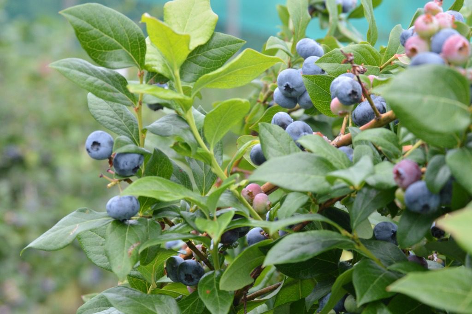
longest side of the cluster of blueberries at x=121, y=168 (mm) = 44
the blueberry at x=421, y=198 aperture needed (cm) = 1.5
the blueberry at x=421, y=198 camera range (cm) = 33.3
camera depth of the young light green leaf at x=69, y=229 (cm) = 39.6
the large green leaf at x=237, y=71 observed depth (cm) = 39.5
